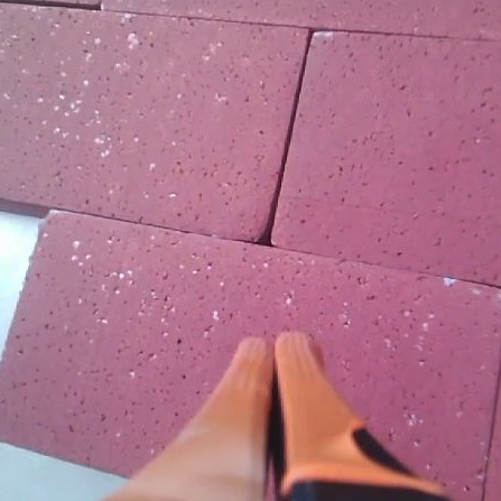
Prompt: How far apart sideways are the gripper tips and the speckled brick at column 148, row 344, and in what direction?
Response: About 62 millimeters to the left, I think.

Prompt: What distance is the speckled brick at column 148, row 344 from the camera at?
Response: Close to 272 millimeters.

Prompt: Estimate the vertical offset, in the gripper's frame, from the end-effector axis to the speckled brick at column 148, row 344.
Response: It's 75 millimeters down.

